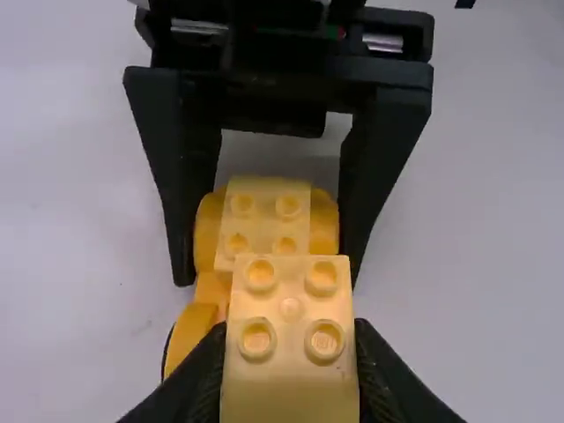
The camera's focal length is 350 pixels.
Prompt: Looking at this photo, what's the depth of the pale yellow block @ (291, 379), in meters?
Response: 0.080 m from the camera.

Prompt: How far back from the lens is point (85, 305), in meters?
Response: Close to 0.148 m.

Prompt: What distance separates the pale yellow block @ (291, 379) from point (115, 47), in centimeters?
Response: About 25.6 cm, straight-line.

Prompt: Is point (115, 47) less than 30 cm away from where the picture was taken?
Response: Yes.

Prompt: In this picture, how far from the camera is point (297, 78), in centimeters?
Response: It's roughly 11.2 cm from the lens.

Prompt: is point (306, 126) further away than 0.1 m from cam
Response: Yes.

